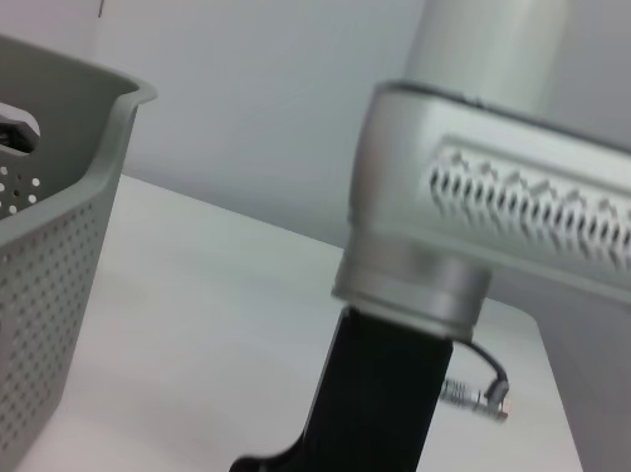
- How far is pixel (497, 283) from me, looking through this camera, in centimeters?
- Approximately 91.2 centimeters.
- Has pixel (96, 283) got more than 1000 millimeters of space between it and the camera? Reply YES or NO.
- NO.
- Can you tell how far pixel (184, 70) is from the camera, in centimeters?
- The camera is 91.2 centimeters from pixel (184, 70).
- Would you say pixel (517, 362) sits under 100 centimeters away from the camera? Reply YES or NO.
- YES.
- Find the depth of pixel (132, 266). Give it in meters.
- Approximately 0.683 meters.
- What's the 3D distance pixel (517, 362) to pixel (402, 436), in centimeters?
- Roughly 45.7 centimeters.
